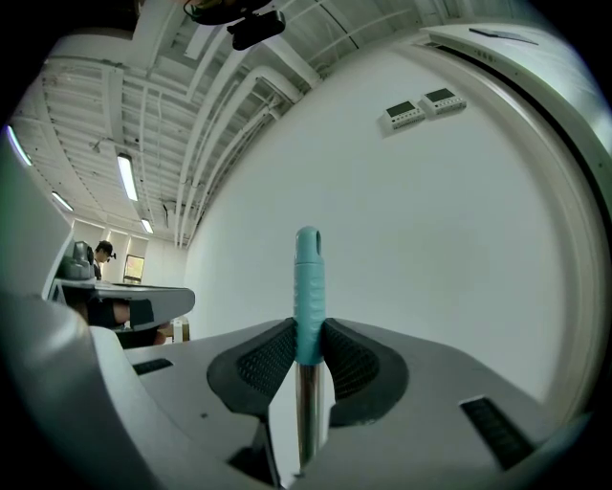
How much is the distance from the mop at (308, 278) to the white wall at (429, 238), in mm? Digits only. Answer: 219
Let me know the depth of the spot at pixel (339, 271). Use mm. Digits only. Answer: 291
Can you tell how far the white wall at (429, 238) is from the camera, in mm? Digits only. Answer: 193
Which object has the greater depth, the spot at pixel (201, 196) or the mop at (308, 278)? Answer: spot at pixel (201, 196)
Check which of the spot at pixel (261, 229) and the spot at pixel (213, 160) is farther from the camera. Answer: spot at pixel (213, 160)
